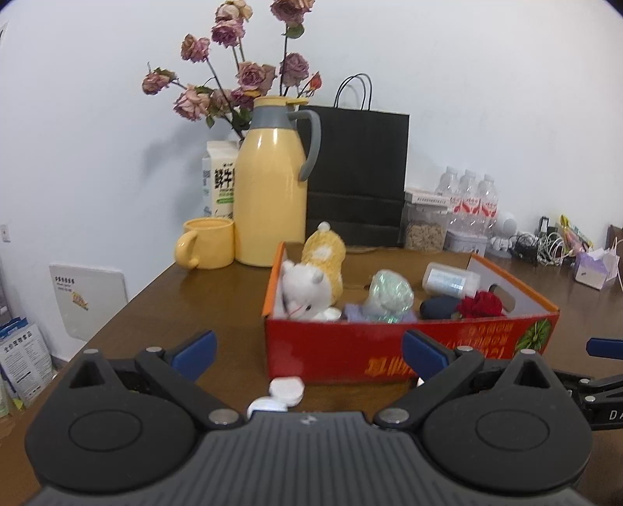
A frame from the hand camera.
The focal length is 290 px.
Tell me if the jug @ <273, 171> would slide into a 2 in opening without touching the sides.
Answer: no
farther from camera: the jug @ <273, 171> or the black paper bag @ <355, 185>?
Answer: black paper bag
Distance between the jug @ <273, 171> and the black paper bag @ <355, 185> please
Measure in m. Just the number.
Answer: 0.221
